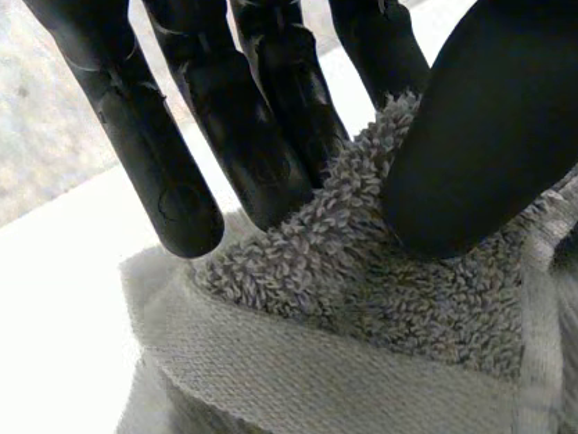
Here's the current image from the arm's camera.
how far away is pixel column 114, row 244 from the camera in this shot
38.2 cm
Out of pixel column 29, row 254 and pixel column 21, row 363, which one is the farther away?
Pixel column 29, row 254
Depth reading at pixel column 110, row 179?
52.8 cm
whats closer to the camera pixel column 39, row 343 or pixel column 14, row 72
Pixel column 39, row 343
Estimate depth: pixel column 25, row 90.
52.4 cm
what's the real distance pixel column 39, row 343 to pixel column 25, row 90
30.0 cm
